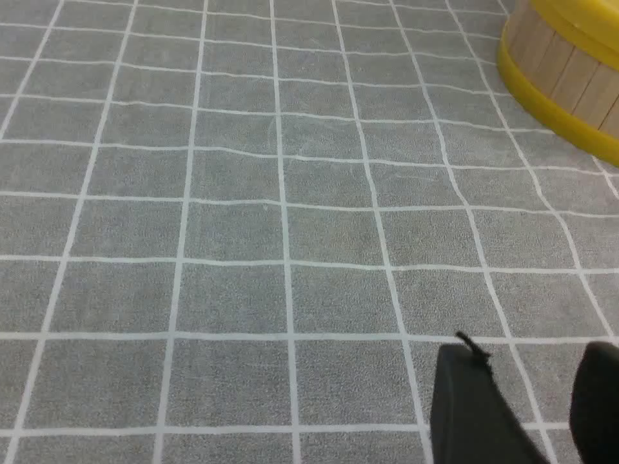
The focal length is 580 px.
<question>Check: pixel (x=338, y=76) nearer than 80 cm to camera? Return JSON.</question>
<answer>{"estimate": true}</answer>
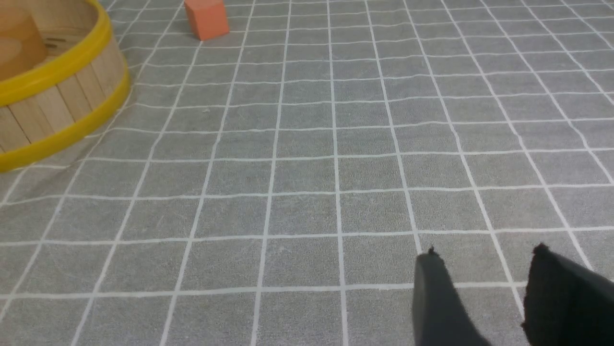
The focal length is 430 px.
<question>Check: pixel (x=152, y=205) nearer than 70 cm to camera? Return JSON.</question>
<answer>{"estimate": true}</answer>
